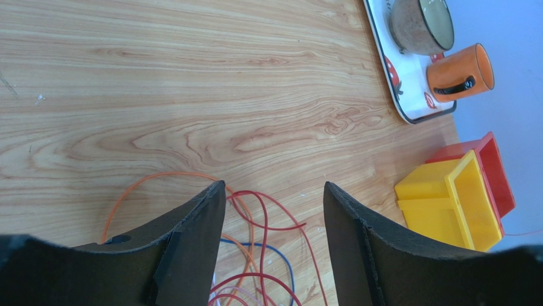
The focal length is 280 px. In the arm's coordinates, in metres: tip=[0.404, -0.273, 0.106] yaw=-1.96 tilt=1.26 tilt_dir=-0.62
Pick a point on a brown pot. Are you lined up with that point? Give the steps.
Brown pot: pixel (421, 21)
Where the gripper would land if lowered straight down: (205, 207)
Gap right in the picture ≈ 0.280 m
Gap up in the picture ≈ 0.291 m
Picture right, in the arm's axes = (cos(yaw), sin(yaw)) = (cos(-1.96), sin(-1.96)) = (-0.379, -0.925)
Picture up, in the arm's axes = (-sin(yaw), cos(yaw)) = (0.925, -0.379)
Move = gap right * picture right + gap up * picture up = 0.280 * (-0.379, -0.925) + 0.291 * (0.925, -0.379) = (0.163, -0.369) m
Target = tip + move = (0.404, -0.273) + (0.163, -0.369) = (0.567, -0.642) m
Distance to move = sqrt(0.163^2 + (-0.369)^2) = 0.403 m
Lined up (within 0.02 m)? 0.403 >= 0.02, so no
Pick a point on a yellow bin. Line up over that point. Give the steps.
Yellow bin: pixel (443, 203)
Where the gripper would land if lowered straight down: (205, 207)
Gap right in the picture ≈ 0.282 m
Gap up in the picture ≈ 0.023 m
Picture right, in the arm's axes = (cos(yaw), sin(yaw)) = (cos(-1.96), sin(-1.96)) = (-0.379, -0.925)
Picture up, in the arm's axes = (-sin(yaw), cos(yaw)) = (0.925, -0.379)
Move = gap right * picture right + gap up * picture up = 0.282 * (-0.379, -0.925) + 0.023 * (0.925, -0.379) = (-0.086, -0.270) m
Target = tip + move = (0.404, -0.273) + (-0.086, -0.270) = (0.318, -0.543) m
Distance to move = sqrt((-0.086)^2 + (-0.270)^2) = 0.283 m
Lined up already (within 0.02 m)? 0.283 >= 0.02, so no
